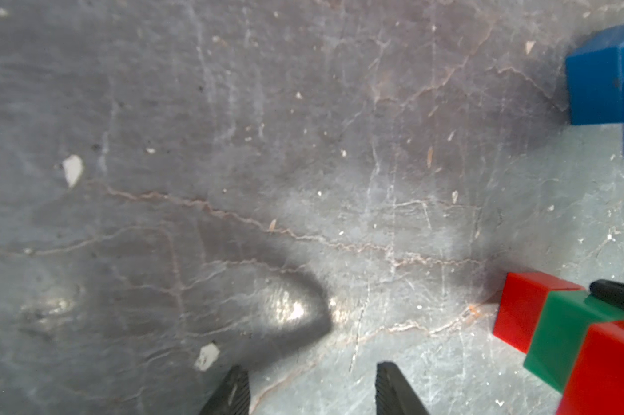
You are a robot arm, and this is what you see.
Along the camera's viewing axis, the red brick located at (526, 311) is 5.4 inches out.
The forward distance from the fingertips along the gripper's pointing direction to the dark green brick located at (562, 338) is 0.8 inches.
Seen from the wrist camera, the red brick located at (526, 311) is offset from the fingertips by 4.0 inches right.
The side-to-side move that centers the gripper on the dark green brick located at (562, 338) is 3.9 inches right.
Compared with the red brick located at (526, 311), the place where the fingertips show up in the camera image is lower.
